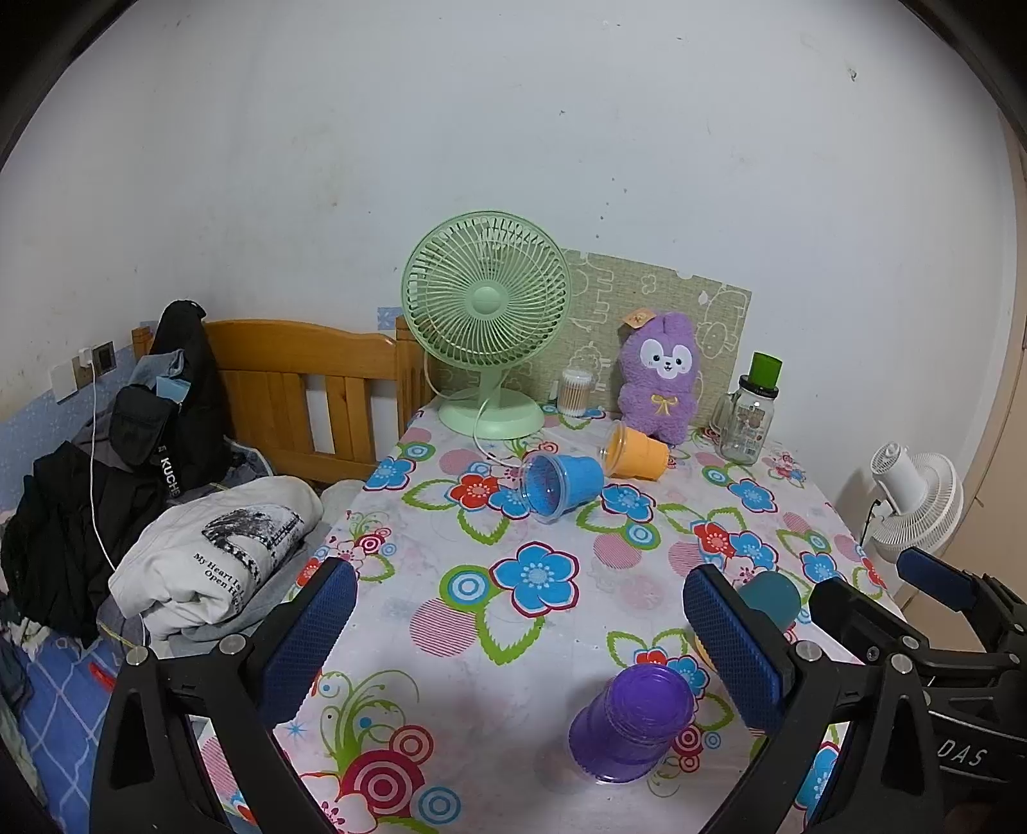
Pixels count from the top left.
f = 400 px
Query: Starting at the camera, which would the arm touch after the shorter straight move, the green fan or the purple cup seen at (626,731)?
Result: the purple cup
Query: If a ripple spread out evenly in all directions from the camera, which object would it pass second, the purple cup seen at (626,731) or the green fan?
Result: the green fan
